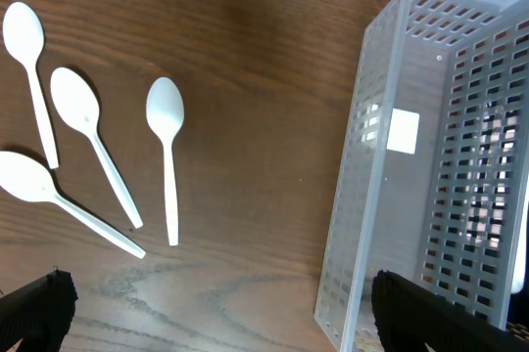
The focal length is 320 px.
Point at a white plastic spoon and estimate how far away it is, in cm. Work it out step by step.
Position in the image: (74, 99)
Opposite edges: (59, 69), (138, 227)
Span in pixels = √((138 − 59)² + (227 − 69)²) = 177 px
Physical span ≈ 17.2 cm
Depth = focal length × physical span / span in pixels = 320 × 17.2 / 177 = 31.1 cm
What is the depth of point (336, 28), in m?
0.342
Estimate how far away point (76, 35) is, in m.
0.316
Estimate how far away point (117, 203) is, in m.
0.314
